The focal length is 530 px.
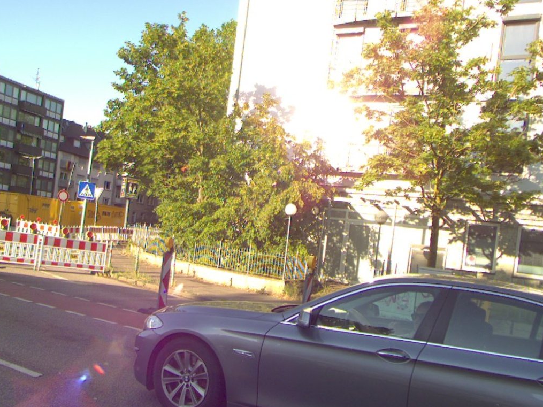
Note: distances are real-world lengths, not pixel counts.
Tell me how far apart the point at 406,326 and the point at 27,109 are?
247 feet

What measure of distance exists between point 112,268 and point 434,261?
34.7 ft

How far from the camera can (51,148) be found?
7526 centimetres

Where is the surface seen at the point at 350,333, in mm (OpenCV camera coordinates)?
(565, 913, 3849)

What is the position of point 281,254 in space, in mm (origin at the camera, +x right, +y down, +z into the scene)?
(303, 1622, 17448)

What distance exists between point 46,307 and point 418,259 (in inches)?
468

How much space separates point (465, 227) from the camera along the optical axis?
1888cm

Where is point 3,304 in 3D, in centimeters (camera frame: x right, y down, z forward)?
(-464, 168, 865)

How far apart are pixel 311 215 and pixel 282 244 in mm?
3658

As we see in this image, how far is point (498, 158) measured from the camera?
42.3 feet

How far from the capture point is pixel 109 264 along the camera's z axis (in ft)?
59.2

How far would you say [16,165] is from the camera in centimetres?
6911

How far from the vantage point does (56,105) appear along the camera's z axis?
250ft

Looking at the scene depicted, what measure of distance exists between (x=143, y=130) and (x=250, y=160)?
4.13 m

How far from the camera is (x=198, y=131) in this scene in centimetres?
1771

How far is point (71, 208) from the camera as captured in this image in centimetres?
4899

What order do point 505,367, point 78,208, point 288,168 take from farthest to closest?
point 78,208 > point 288,168 > point 505,367

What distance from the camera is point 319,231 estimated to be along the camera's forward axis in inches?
819

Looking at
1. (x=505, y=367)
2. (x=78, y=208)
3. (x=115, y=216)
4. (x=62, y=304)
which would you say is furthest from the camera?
(x=115, y=216)

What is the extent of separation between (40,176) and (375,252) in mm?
65698

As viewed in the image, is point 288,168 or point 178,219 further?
point 178,219

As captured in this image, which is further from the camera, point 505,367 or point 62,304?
point 62,304
